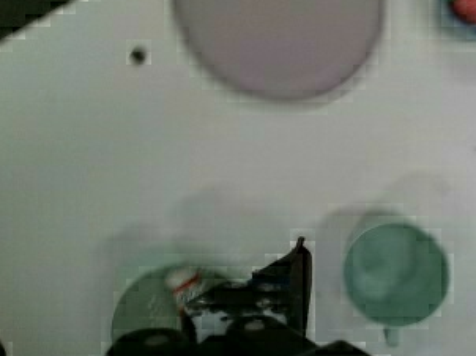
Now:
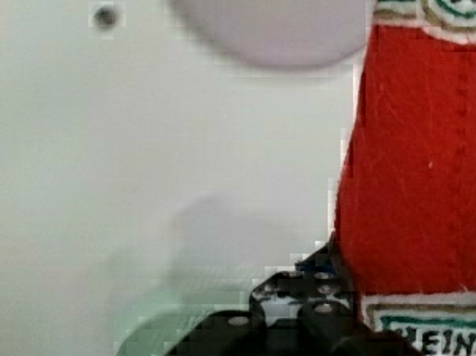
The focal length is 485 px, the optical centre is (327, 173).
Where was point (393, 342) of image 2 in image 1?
on the gripper
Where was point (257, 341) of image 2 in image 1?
on the gripper
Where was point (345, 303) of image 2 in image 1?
on the gripper
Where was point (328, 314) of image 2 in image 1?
on the gripper
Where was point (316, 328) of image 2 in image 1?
on the gripper
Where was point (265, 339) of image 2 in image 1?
on the gripper
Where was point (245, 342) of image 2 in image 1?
on the gripper
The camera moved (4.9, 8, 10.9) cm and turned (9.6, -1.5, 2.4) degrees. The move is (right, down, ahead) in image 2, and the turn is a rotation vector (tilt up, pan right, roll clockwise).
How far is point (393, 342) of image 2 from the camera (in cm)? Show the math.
In image 1: it moves with the camera, so can't triangulate
Estimated depth ≈ 8.7 cm
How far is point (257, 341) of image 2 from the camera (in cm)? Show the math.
In image 1: it moves with the camera, so can't triangulate
Estimated depth ≈ 10.0 cm
